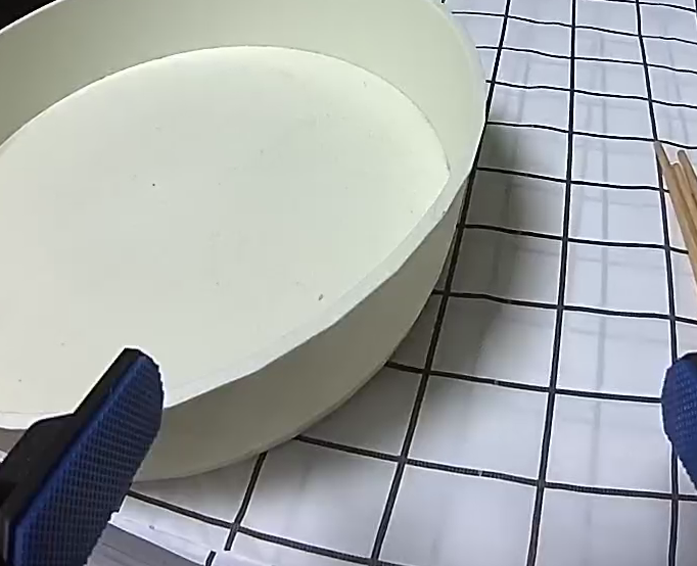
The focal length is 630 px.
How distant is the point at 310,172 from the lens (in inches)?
10.92

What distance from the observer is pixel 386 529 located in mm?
191

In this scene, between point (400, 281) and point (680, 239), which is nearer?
point (400, 281)

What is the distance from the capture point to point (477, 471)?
0.660 feet

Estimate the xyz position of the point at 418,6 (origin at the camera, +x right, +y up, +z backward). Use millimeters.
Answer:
(31, 125, -263)

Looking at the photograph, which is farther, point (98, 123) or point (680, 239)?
point (98, 123)

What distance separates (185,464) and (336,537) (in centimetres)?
5.3

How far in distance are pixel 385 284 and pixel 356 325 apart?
1.4 cm

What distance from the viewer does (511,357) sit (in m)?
0.232

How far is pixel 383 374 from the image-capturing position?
0.765 ft

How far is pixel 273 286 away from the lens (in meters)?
0.238

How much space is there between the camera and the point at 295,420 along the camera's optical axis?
0.190m

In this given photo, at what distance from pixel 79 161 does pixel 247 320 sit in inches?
5.75

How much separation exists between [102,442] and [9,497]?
2.1 cm

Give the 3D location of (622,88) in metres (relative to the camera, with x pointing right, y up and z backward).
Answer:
(0.161, 0.111, -0.329)

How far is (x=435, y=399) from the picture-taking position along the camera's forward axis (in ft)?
0.735

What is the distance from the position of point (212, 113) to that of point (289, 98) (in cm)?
4.2

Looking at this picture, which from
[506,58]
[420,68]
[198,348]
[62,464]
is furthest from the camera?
[506,58]

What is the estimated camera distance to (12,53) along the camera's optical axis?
12.13 inches

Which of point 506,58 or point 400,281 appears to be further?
point 506,58

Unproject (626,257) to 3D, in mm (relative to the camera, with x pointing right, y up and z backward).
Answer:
(120, 8, -253)

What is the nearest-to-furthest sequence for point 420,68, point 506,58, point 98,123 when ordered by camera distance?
point 420,68
point 98,123
point 506,58

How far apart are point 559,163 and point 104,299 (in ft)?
0.728
